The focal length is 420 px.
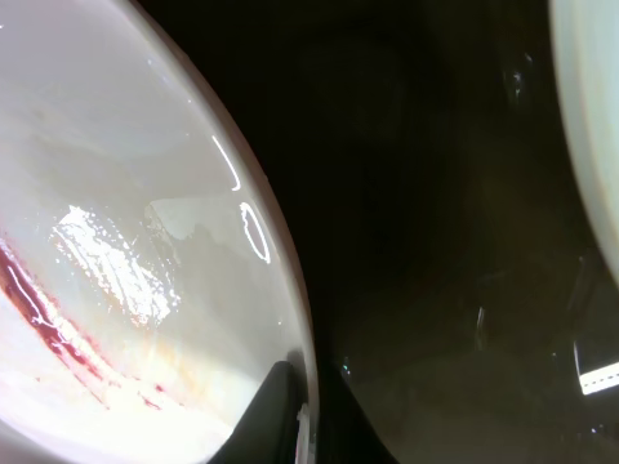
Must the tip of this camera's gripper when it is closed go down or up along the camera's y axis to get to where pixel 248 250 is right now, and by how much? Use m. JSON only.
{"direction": "up", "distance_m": 0.030}

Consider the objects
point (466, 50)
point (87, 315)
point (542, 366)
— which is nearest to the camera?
point (466, 50)

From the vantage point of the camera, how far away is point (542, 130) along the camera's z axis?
0.070 m

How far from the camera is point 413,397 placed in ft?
0.312

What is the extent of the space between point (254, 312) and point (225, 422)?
0.127 ft

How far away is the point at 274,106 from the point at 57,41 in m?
0.045

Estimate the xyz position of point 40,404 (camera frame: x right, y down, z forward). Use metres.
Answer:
(-0.090, 0.058, 0.139)

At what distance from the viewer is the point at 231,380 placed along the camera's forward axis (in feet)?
0.349

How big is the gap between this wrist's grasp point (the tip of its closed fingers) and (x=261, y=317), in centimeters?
1.8

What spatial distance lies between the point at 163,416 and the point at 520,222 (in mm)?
108

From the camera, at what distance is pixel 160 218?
9.3 centimetres

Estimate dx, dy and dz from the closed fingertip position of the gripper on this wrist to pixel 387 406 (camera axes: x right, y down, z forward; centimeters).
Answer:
(2.0, 0.7, 0.4)

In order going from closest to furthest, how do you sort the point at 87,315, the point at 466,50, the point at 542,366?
the point at 466,50
the point at 542,366
the point at 87,315

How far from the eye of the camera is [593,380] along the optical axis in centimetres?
8.4

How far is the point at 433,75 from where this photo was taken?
70 millimetres

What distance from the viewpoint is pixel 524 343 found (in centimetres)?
8.7

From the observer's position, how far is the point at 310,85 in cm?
7.6

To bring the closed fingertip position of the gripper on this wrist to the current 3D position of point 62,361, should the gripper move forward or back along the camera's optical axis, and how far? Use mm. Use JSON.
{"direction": "forward", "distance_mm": 31}

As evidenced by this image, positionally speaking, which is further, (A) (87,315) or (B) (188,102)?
(A) (87,315)

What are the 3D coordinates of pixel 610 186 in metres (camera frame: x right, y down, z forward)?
(0.053, -0.008, 0.073)

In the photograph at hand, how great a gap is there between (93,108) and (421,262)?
0.243ft

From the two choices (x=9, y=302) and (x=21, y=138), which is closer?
(x=21, y=138)

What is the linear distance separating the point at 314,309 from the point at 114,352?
0.205 ft

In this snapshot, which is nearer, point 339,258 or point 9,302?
point 339,258

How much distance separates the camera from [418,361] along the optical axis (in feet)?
0.305

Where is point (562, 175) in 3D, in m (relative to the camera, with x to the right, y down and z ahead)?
(0.044, -0.010, 0.072)

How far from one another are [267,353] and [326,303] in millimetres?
20
